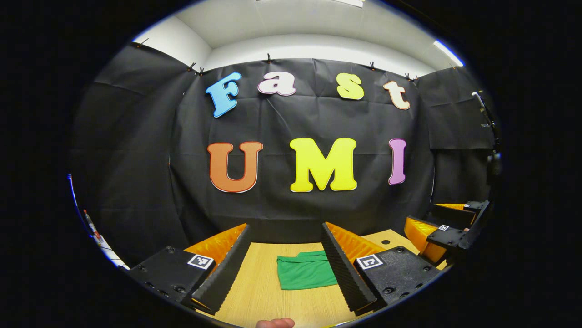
At what distance from the camera does pixel [293, 93] appear in cm? -> 69.4
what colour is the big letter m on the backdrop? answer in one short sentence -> the letter m is yellow.
how far away is the green fabric shirt located at [303, 272] from the camera in this shot
Answer in cm. -> 43.5
How far is pixel [402, 97] from me, looking through this camera in cm? -> 65.3
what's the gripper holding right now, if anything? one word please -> nothing
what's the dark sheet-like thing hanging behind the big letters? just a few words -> a black fabric backdrop
